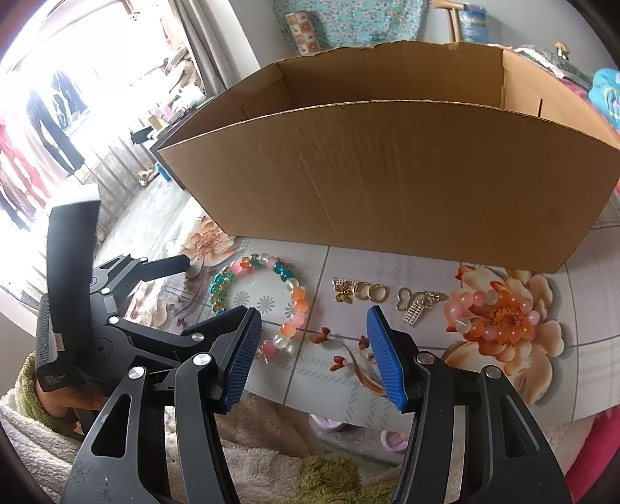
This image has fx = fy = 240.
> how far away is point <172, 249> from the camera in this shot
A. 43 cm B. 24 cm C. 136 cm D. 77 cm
B. 24 cm
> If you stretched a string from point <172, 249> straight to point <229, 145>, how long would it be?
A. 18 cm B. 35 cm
A. 18 cm
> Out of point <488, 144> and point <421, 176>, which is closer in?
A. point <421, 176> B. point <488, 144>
B. point <488, 144>
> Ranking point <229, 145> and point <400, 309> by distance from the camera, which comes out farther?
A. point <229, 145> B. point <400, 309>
B. point <400, 309>
